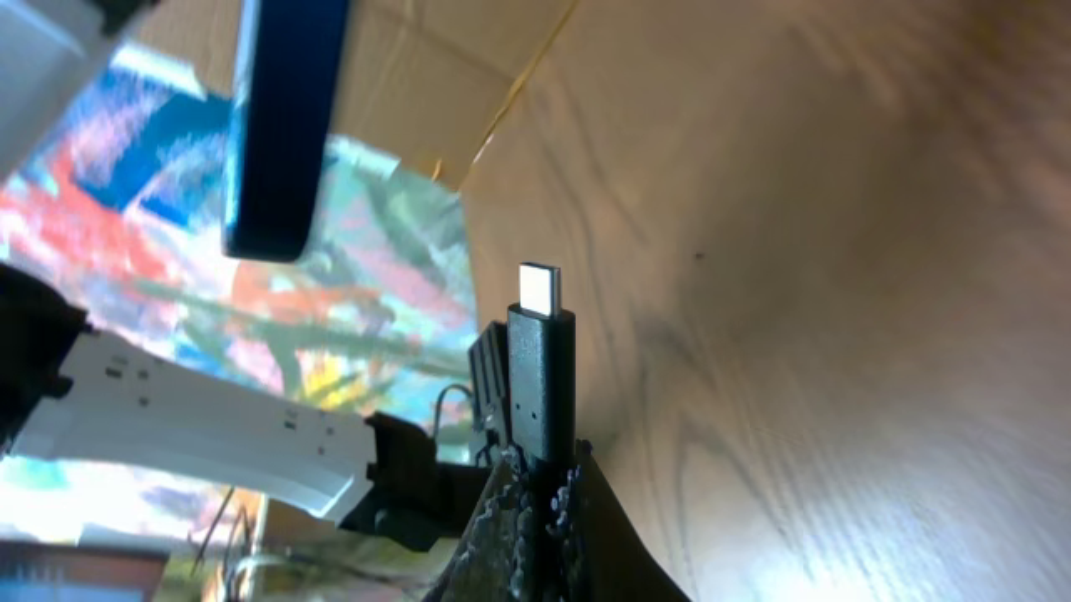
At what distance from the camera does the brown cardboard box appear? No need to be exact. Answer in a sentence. In this image, the depth of the brown cardboard box is roughly 0.77 metres.
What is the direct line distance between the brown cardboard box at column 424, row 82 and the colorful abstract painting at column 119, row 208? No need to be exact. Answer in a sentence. distance from the brown cardboard box at column 424, row 82 to the colorful abstract painting at column 119, row 208 is roughly 0.53 metres
